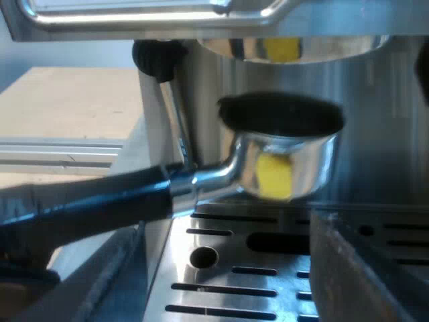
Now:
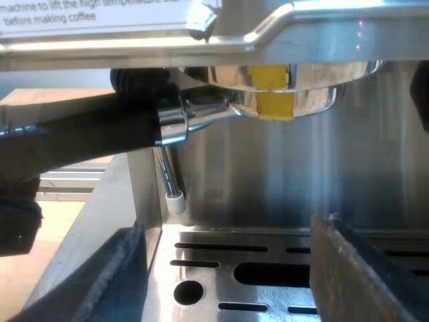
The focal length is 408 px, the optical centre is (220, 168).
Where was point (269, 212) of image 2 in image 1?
hidden
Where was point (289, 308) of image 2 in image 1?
[298, 274]
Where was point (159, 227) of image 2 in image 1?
hidden
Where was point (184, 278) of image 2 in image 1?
[198, 245]
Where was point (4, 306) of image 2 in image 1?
hidden
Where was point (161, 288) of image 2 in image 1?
[176, 253]
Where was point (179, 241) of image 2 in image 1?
[195, 211]
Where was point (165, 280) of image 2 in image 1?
[180, 246]
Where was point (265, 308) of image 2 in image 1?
[275, 272]
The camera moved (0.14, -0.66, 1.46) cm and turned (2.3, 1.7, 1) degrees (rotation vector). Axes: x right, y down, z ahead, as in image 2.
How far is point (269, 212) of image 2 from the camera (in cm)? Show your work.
Match in image 1: hidden, so can't triangulate
Depth by eye ≈ 28.9 cm
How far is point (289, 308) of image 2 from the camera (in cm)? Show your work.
Match in image 1: (298, 274)
Lens distortion: small
Without the rotation = (298, 274) rotated by (-2.3, -1.7, -1) degrees = (288, 290)
Shift in y = 290 - 308 = -18 px
Pixels from centre = 290 - 168 = 122 px
Depth = (focal length × move down - pixels from centre × move ahead) / shift = (408 × (-0.66) - 122 × 1.46) / (-18) = (-269.28 - 178.12) / (-18) = -447.4 / (-18) = 24.9 cm
